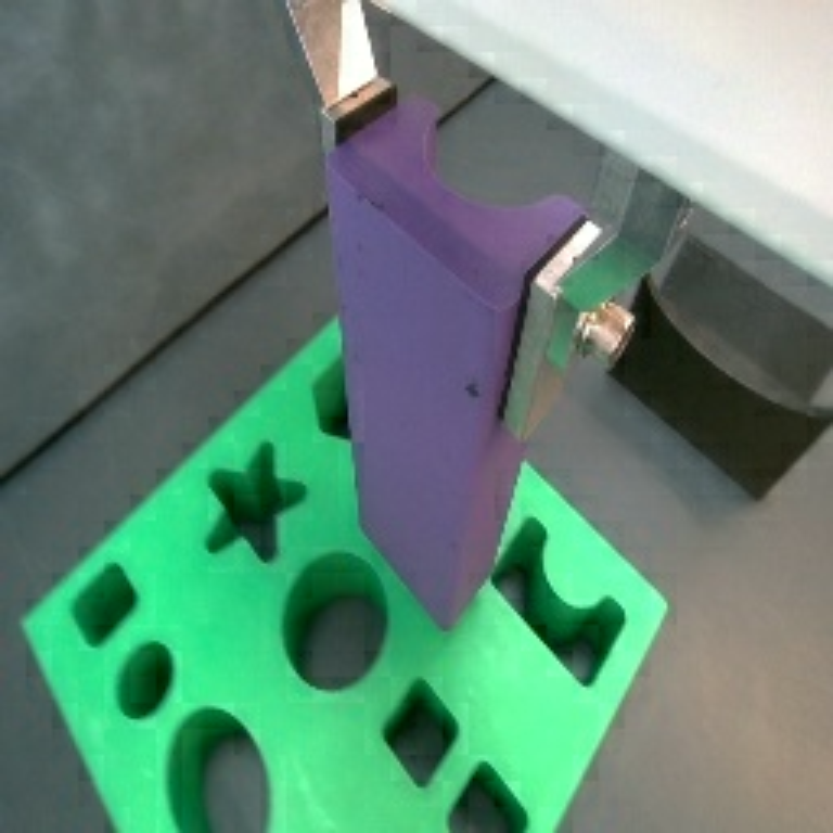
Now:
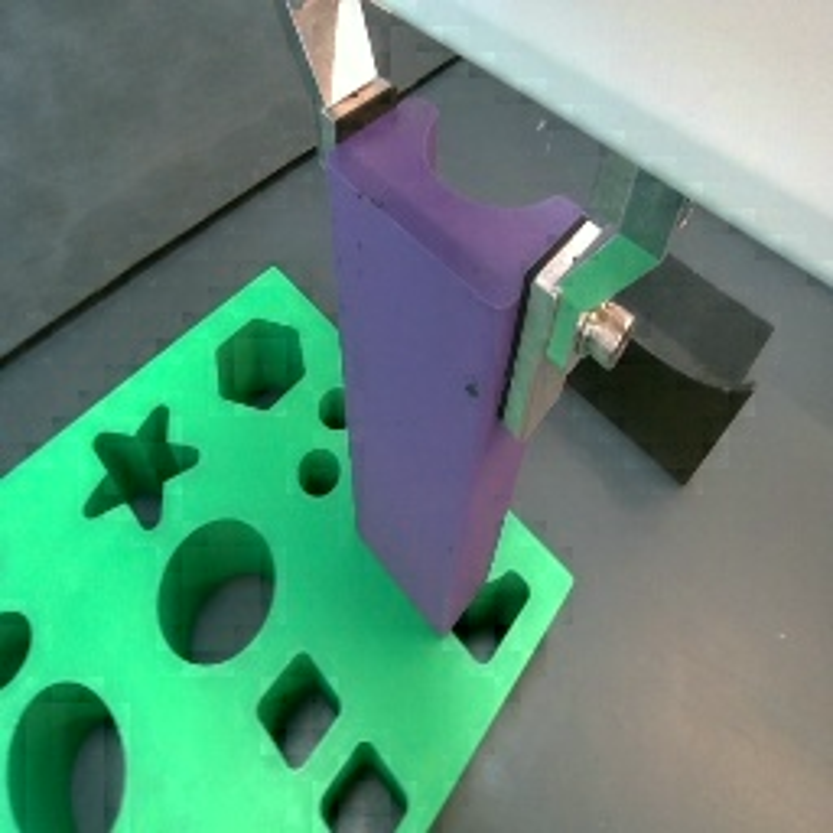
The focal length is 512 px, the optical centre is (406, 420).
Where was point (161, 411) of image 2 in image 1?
[266, 447]
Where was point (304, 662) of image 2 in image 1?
[419, 687]
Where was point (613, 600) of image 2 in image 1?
[695, 618]
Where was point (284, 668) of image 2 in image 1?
[403, 694]
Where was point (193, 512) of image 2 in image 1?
[305, 545]
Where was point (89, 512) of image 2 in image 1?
[211, 547]
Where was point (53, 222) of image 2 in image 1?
[146, 260]
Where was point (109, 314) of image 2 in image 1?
[196, 343]
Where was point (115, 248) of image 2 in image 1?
[199, 280]
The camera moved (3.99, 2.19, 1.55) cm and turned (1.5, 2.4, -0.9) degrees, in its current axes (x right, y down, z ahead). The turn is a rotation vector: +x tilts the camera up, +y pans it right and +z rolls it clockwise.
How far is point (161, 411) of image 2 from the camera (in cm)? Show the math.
In image 1: (266, 447)
Lens distortion: small
With the camera's turn undone = (266, 447) rotated by (-1.5, -2.4, 0.9) degrees = (242, 458)
Parallax in x = 242 − 161 = 81 px
Pixels from centre = 242 − 406 = -164 px
Depth = (focal length × move right − pixels from centre × move ahead) / parallax = (512 × 3.99 − (-164) × 1.55) / 81 = (2042.88 − (-254.2)) / 81 = 2297.08 / 81 = 28.4 cm
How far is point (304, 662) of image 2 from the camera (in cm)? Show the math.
In image 1: (419, 687)
Lens distortion: small, but non-square pixels can throw off triangulation
Estimated depth ≈ 22.9 cm
